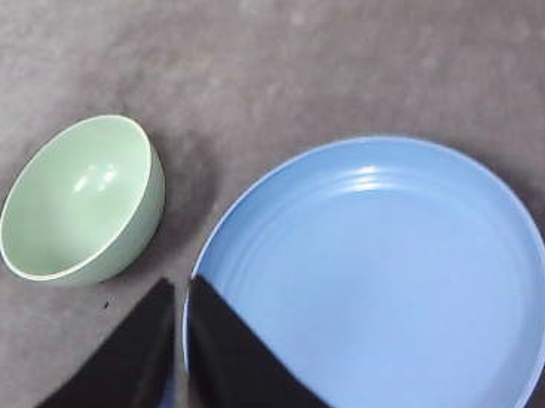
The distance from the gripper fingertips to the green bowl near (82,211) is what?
0.426 m
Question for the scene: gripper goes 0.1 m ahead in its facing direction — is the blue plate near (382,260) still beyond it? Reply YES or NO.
YES
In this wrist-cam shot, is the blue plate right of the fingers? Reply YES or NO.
YES
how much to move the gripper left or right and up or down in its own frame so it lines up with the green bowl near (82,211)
left: 0.078 m, down: 0.178 m
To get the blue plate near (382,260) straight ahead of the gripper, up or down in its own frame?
down
